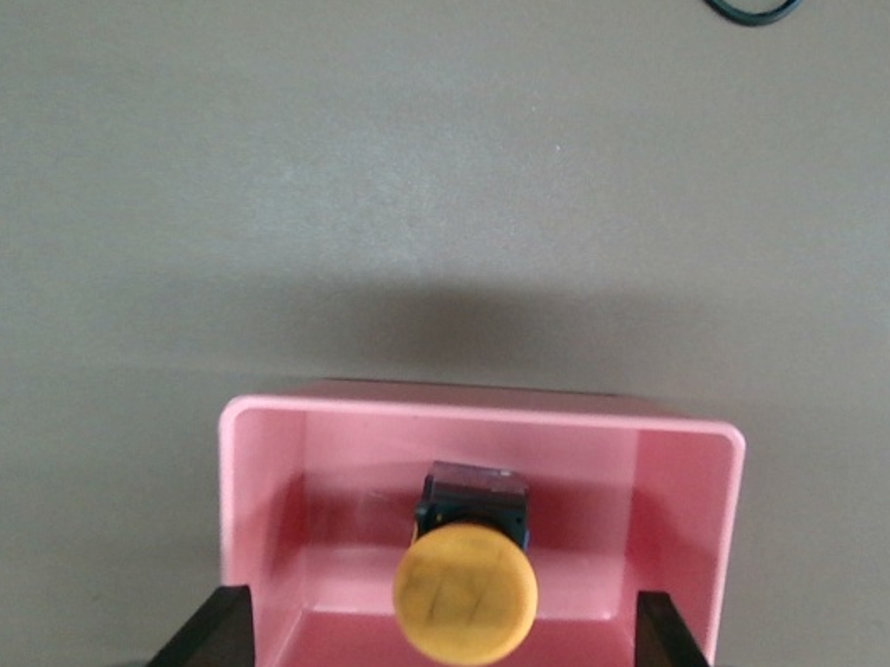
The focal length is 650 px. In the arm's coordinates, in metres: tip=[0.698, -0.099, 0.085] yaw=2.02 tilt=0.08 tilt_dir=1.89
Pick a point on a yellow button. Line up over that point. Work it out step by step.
Yellow button: at (464, 593)
Spot straight below the gripper: (449, 598)
Error right in the image ~ 0.004 m
Error up in the image ~ 0.001 m
Image right, in the arm's axes = (cos(yaw), sin(yaw)) = (cos(2.02), sin(2.02)) = (-0.434, 0.901)
Image up, in the arm's axes = (-sin(yaw), cos(yaw)) = (-0.901, -0.434)
Move = error right * image right + error up * image up = 0.004 * (-0.434, 0.901) + 0.001 * (-0.901, -0.434) = (-0.003, 0.003) m
Target = tip + move = (0.698, -0.099) + (-0.003, 0.003) = (0.695, -0.096) m
Distance to move = sqrt((-0.003)**2 + 0.003**2) = 0.004 m
Lined up to begin with (within 0.02 m)? 0.004 < 0.02, so yes
